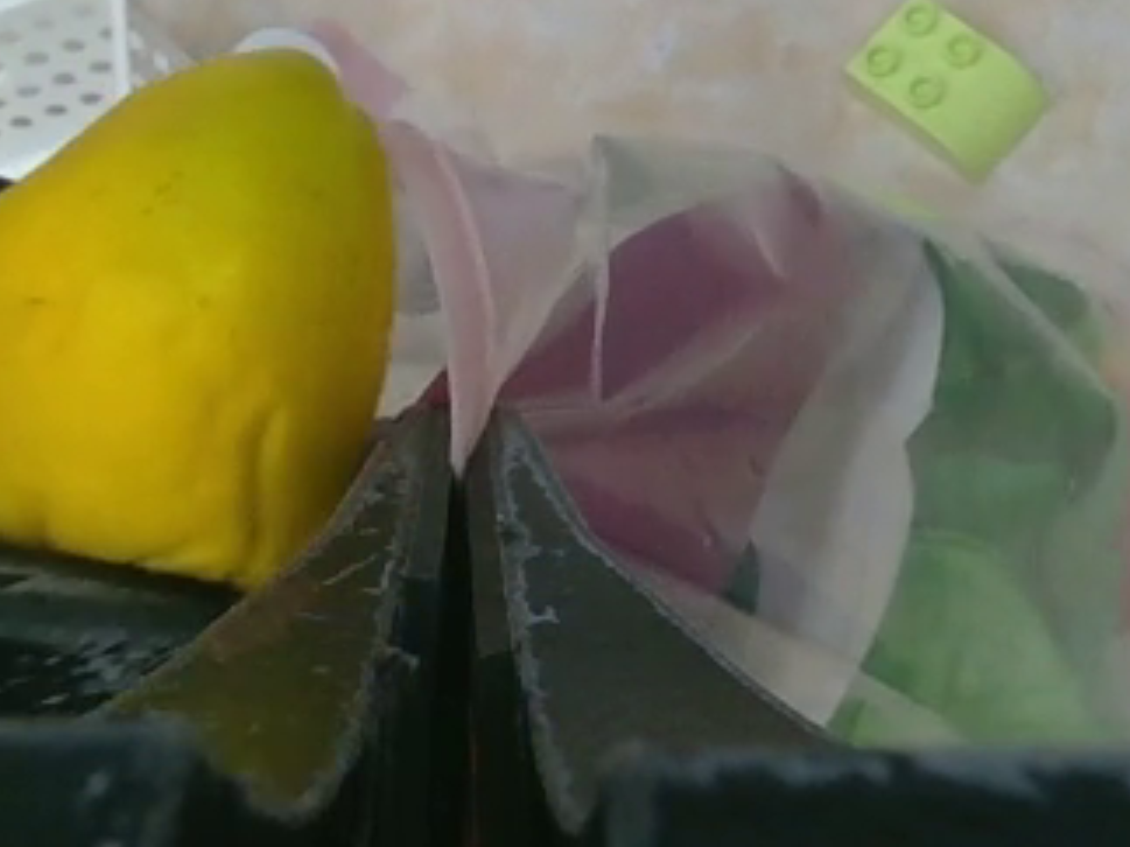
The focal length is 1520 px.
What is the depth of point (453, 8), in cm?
52.0
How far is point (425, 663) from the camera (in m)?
0.089
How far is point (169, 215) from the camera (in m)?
0.130
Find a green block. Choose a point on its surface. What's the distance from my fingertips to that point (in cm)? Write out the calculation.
Where the fingertips would meet: at (464, 433), depth ≈ 14.9 cm
Green block: at (932, 64), depth ≈ 43.4 cm
Ahead = object depth - fingertip depth = 43.4 - 14.9 = 28.5 cm
Right of the fingertips ≈ 12.7 cm
Down from the fingertips ≈ -6.6 cm
Total distance = √(ahead² + right² + down²) = √(28.5² + 12.7² + (-6.6)²) = 31.9 cm
